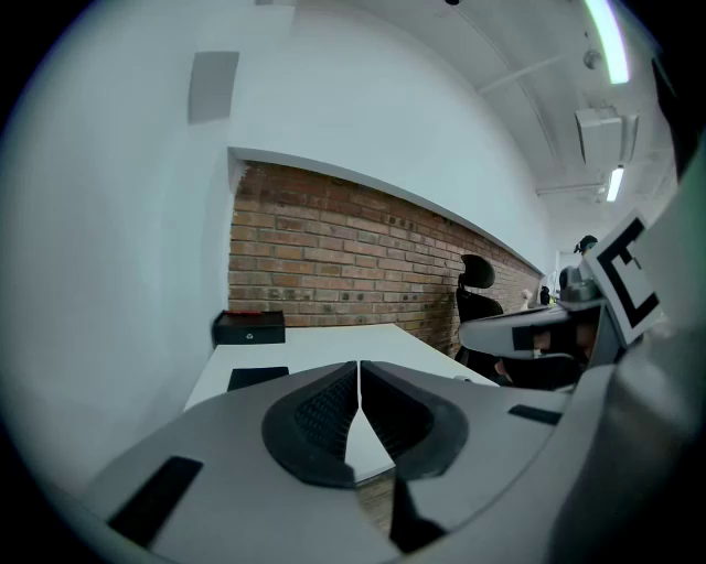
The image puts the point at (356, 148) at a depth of 550 mm.
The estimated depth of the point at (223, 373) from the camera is 325 mm.
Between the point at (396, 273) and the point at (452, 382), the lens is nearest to the point at (452, 382).
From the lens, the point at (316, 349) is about 543 mm away.
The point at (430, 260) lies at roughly 982 mm from the camera.
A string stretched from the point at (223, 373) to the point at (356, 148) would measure 855 mm.
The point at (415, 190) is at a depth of 692 mm.
